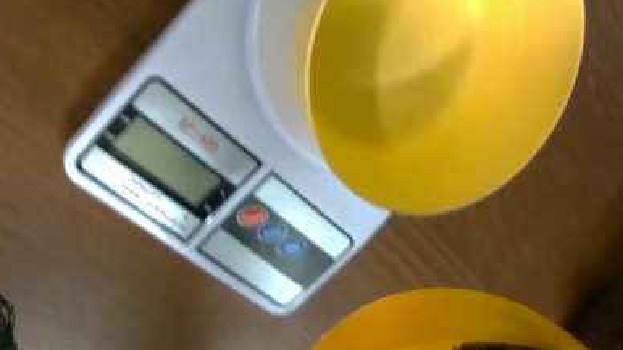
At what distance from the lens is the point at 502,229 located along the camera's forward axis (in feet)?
1.193

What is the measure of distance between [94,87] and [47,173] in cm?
4.6

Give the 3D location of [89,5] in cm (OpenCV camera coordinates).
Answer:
(-9.7, -7.4, 21.6)

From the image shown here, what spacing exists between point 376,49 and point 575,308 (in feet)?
0.971

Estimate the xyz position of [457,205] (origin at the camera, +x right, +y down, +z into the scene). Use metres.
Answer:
(0.059, 0.012, 0.224)

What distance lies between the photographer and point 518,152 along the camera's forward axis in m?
0.232

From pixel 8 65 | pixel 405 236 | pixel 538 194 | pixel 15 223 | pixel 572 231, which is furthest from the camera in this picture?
pixel 572 231

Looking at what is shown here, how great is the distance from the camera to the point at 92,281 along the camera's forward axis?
0.848 ft

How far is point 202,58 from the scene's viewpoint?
22.1cm

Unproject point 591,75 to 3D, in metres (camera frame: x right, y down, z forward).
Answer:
(0.175, -0.064, 0.350)

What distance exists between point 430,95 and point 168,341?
0.626 feet

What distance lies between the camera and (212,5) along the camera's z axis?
0.216 metres

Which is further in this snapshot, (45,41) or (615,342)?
(615,342)

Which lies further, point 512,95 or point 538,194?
point 538,194

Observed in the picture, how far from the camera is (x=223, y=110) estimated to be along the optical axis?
0.233m

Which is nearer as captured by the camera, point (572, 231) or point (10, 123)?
point (10, 123)

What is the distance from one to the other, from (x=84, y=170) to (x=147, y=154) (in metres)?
0.029

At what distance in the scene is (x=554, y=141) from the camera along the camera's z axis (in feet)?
1.168

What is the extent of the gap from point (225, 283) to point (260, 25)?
13.5cm

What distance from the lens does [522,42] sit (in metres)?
0.235

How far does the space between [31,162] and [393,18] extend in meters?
0.176

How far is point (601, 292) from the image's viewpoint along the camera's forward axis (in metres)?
0.428

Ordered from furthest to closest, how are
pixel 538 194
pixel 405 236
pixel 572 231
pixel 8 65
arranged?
pixel 572 231
pixel 538 194
pixel 405 236
pixel 8 65
